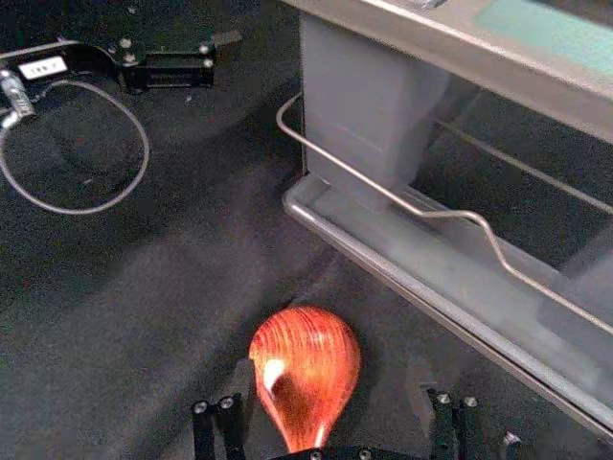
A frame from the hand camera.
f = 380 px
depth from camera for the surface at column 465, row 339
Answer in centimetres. 22.0 centimetres
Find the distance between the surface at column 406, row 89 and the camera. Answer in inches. 5.8 inches
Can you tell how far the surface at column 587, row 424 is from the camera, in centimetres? 19.3 centimetres
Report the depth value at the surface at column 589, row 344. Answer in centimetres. 17.3 centimetres
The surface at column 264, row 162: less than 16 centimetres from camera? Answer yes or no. no
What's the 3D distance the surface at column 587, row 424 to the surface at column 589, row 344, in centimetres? 5.3 centimetres
